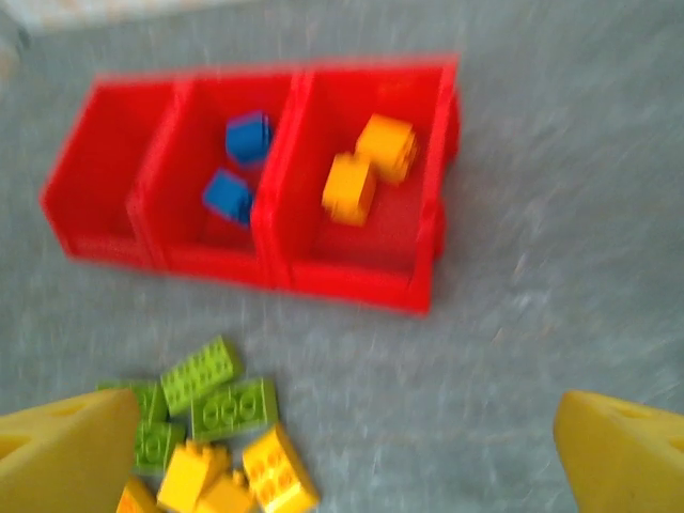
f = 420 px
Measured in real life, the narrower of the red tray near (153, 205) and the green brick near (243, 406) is the green brick.
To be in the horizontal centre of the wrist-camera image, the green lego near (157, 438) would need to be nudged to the right.
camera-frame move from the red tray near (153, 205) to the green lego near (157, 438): 1.2 cm to the right, 18.6 cm down and 1.9 cm back
